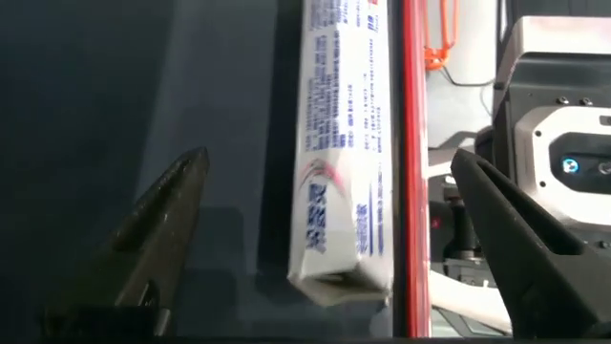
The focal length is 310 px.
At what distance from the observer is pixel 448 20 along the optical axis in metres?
1.297

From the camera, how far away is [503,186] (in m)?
0.101

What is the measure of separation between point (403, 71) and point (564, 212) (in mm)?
278

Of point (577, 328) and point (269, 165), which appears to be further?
point (269, 165)

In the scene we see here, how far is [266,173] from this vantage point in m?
0.185

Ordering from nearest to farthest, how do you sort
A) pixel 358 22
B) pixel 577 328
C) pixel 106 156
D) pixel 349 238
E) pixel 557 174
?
1. pixel 577 328
2. pixel 349 238
3. pixel 358 22
4. pixel 106 156
5. pixel 557 174

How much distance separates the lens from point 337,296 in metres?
0.115

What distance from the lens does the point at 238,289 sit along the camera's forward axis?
0.555 ft

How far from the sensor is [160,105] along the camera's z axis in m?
0.198

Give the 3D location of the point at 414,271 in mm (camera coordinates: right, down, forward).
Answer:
(59, 53, 171)

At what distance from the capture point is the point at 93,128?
0.192m

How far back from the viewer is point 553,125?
1.170ft

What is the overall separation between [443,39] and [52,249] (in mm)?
1408

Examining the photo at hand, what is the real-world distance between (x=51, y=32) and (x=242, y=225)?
180 millimetres

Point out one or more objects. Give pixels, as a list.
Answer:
- orange cord (445, 29)

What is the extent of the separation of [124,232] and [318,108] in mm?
82

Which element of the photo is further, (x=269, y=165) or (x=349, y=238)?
(x=269, y=165)

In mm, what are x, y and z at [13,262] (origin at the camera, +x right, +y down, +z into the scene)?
(-165, 49, 173)
